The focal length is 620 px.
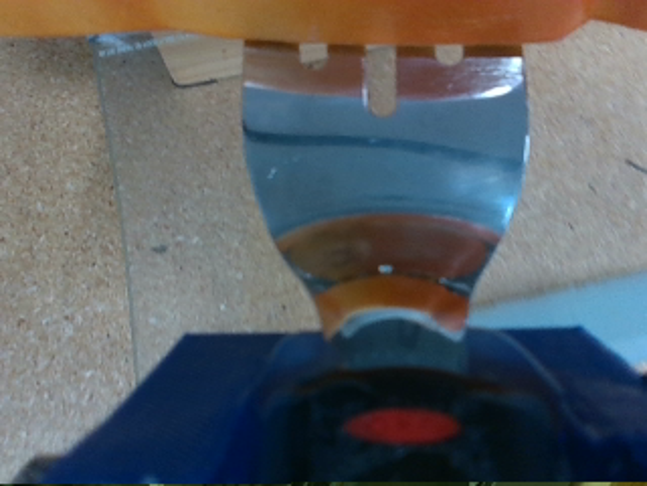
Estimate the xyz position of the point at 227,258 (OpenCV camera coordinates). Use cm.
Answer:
(-4.6, 2.4, 26.8)

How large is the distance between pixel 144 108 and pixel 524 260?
0.192m

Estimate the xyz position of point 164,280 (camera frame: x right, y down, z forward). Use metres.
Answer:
(-0.073, 0.034, 0.265)

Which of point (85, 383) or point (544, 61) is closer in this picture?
point (85, 383)

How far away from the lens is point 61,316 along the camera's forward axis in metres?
0.261

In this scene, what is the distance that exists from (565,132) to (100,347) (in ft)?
0.749

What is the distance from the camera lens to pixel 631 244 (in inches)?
10.41

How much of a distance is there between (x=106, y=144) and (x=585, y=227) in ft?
0.735

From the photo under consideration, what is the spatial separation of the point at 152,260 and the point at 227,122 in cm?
7.5

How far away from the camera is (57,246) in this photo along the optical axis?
274mm

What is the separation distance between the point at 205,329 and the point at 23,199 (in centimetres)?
10.8

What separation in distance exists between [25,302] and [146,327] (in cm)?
5.5

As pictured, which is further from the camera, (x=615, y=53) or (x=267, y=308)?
(x=615, y=53)

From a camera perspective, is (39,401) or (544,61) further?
(544,61)

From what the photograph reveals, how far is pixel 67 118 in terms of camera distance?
301 mm

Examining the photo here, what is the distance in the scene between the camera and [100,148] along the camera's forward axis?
293 millimetres

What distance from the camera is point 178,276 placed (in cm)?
26.5

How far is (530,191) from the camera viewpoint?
27.5cm

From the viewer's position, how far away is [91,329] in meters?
0.258

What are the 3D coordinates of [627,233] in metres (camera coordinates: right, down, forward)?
(0.129, 0.014, 0.266)

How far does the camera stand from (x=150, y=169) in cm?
28.7
